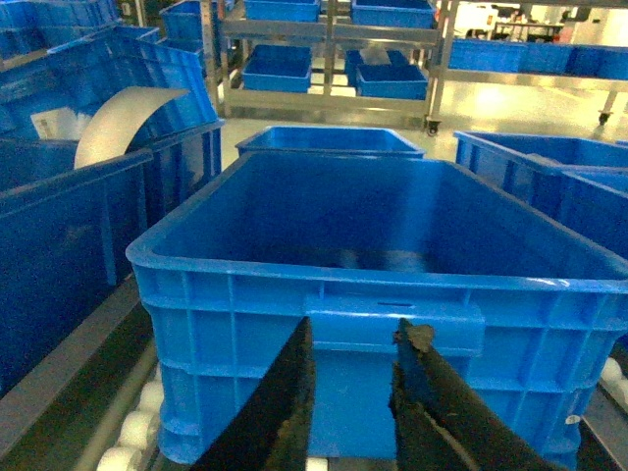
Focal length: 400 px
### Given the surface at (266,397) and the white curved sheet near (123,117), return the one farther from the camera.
the white curved sheet near (123,117)

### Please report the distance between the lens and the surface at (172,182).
around 72.5 cm

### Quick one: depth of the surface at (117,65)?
around 60.5 cm

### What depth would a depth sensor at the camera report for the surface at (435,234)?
around 63.0 cm

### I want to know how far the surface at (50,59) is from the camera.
around 57.6 cm

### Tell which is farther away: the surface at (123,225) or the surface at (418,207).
the surface at (418,207)

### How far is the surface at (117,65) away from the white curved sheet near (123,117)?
around 12.0 cm

